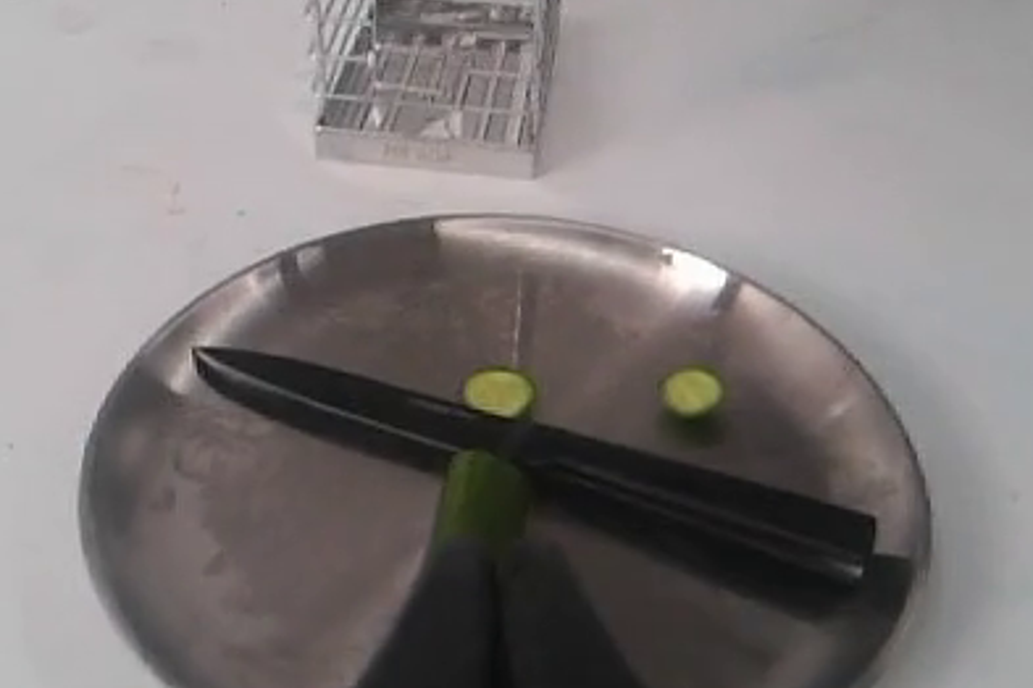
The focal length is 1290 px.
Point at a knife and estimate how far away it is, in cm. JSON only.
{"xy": [626, 492], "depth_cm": 40.0}
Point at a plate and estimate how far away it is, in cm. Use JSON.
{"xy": [253, 547], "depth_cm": 38.6}
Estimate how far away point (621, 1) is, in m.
0.743
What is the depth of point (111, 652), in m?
0.358
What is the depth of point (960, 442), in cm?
44.1
